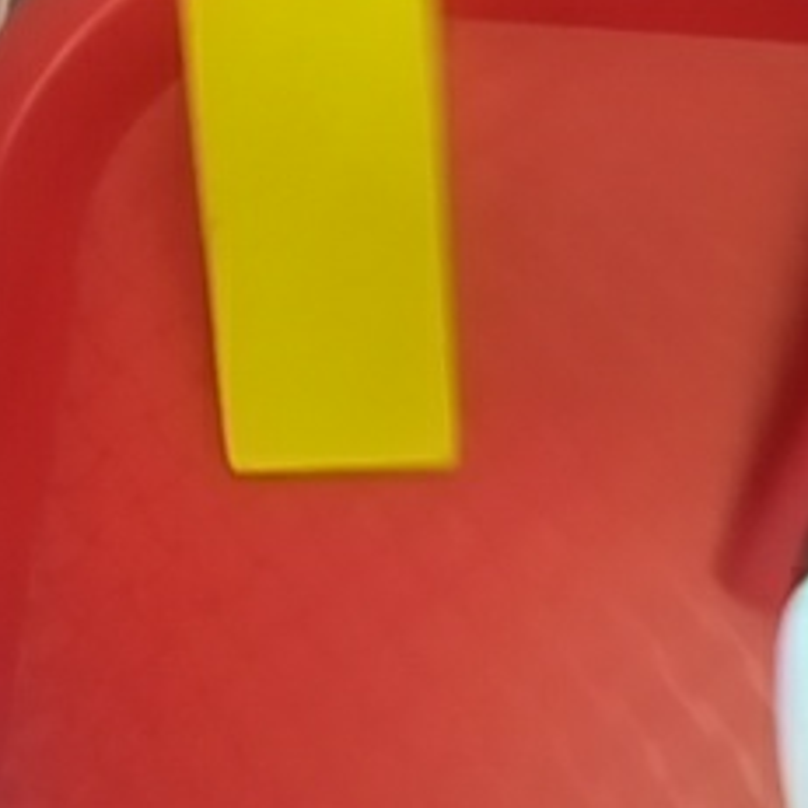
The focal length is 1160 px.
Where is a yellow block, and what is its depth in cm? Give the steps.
Location: (327, 204)
Edges: (200, 222), (448, 207)
Size in pixels = √((448 − 200)² + (222 − 207)²) = 248 px
Actual size ≈ 3.1 cm
Depth = focal length × actual size ÷ size in pixels = 1160 × 3.1 ÷ 248 = 14.5 cm
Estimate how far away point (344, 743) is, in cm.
14.4
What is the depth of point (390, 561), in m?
0.147
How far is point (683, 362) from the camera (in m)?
0.150
